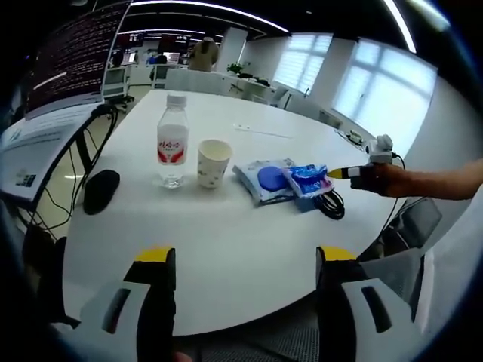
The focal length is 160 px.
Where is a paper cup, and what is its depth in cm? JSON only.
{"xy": [215, 152], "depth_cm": 29.0}
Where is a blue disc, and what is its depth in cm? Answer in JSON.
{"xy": [272, 180], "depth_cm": 38.1}
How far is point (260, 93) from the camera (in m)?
3.168
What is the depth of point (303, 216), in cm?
33.2
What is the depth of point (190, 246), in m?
0.213
